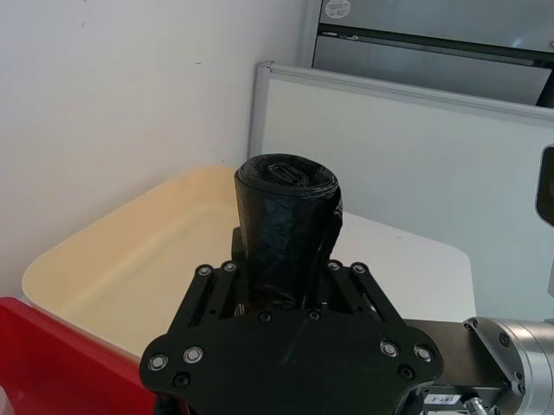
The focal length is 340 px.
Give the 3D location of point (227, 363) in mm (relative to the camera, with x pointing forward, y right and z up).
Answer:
(111, -16, -51)

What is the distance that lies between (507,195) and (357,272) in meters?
0.68

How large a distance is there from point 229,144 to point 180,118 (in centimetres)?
19.7

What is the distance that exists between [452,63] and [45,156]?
0.92 metres

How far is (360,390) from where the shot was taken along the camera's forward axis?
0.336ft

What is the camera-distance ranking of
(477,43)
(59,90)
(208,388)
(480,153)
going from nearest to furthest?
(208,388) < (59,90) < (480,153) < (477,43)

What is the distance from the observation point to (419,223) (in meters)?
0.76

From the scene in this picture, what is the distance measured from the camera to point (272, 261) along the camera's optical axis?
0.502ft

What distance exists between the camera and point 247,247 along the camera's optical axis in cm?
15.7

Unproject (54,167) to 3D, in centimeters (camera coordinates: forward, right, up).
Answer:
(39.0, -25.7, 4.8)

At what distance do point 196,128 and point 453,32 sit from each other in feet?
2.30

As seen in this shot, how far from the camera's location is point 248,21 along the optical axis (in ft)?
2.12

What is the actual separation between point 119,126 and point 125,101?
0.03 meters

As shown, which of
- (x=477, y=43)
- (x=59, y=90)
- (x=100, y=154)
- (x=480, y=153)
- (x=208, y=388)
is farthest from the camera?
(x=477, y=43)

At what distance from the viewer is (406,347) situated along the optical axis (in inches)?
4.57

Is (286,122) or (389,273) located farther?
(286,122)

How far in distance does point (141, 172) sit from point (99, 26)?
21.1cm

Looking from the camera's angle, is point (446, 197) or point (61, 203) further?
point (446, 197)

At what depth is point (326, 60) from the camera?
0.96 meters

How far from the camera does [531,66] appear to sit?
82.6 centimetres

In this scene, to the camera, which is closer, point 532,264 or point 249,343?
point 249,343

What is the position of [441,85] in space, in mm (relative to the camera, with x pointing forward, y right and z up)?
(894, 436, 328)

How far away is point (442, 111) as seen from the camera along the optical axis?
663 mm
